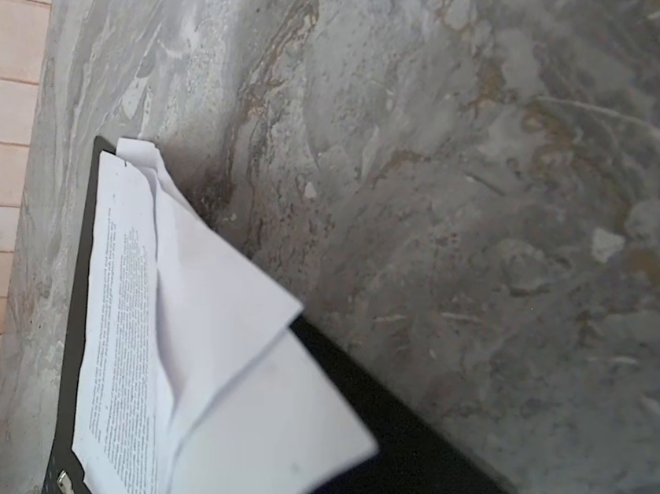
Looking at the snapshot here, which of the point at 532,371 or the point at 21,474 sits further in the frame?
the point at 21,474

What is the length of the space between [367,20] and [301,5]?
0.033 meters

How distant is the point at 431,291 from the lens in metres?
0.159

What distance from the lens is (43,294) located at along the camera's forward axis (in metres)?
0.438

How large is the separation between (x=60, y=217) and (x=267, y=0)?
287 mm

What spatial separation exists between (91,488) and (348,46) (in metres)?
0.296

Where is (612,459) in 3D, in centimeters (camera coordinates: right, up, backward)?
(5.3, -4.0, -13.1)

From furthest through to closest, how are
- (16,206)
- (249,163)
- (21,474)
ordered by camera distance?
(16,206) → (21,474) → (249,163)

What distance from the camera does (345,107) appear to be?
0.584ft

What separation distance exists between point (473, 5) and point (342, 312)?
8.9 cm

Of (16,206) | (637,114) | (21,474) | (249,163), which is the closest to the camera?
(637,114)

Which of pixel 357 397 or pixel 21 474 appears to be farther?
pixel 21 474

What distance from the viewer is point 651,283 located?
12.6 centimetres

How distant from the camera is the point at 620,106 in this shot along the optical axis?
129 millimetres

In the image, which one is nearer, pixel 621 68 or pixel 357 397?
pixel 621 68

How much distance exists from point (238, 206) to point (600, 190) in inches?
4.99

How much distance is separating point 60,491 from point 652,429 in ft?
1.343

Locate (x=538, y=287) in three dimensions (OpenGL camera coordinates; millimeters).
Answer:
(43, -8, -140)

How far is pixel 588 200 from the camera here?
0.437ft

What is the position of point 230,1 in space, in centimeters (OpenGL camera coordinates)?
(-4.2, 9.8, -22.1)

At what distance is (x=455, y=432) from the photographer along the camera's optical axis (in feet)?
0.507

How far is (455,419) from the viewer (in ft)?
0.508

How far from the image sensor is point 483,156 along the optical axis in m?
0.148
